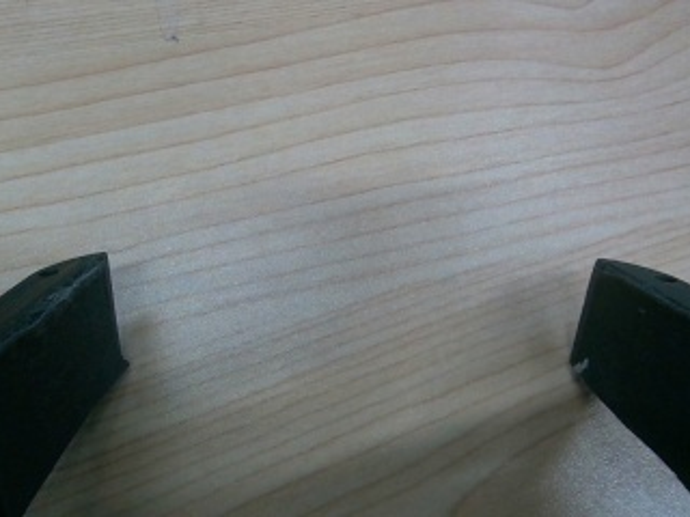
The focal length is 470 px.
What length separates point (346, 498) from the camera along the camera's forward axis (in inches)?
3.82

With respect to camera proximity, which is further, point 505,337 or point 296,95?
point 296,95

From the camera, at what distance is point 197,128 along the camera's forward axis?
0.427ft

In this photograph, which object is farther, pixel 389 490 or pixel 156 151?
pixel 156 151

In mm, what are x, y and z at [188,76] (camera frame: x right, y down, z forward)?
(-47, -55, 138)

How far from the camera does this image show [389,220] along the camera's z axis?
0.410ft

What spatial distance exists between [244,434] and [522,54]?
0.463ft

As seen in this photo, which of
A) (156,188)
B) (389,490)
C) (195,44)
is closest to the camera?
(389,490)

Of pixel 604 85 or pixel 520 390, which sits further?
pixel 604 85

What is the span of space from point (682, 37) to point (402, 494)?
172mm

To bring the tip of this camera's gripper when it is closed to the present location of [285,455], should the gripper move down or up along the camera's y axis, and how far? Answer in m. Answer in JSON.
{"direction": "down", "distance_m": 0.035}

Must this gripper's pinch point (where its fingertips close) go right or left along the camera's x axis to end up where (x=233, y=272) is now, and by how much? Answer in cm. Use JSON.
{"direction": "left", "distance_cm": 2.7}

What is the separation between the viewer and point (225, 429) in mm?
99

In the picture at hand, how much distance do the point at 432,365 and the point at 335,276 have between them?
0.031 metres

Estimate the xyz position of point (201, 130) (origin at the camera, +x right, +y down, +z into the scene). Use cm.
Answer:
(-4.1, -3.7, 13.0)

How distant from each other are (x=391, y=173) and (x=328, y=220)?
0.92 inches

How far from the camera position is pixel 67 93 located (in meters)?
0.131

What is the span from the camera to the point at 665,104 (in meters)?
0.153

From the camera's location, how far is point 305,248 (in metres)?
0.119

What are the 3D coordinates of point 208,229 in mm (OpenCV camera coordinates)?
(-35, -8, 118)

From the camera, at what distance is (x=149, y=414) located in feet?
0.324

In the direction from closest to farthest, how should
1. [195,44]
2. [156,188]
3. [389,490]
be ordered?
[389,490] < [156,188] < [195,44]

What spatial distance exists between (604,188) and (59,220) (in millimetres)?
148

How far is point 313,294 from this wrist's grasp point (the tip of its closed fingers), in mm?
7

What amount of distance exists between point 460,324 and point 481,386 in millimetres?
15

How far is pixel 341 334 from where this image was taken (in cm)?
11.1

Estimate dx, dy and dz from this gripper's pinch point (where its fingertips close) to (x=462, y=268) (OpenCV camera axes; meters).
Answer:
(0.030, -0.005, 0.008)
